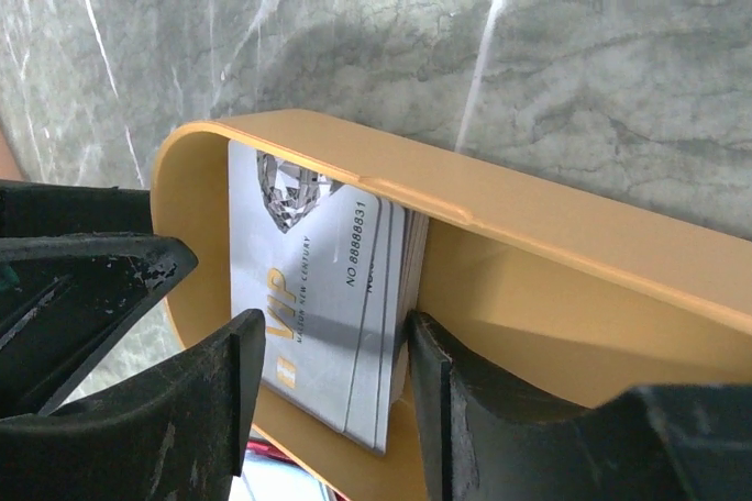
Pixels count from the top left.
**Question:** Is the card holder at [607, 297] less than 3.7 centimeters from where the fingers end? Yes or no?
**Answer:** No.

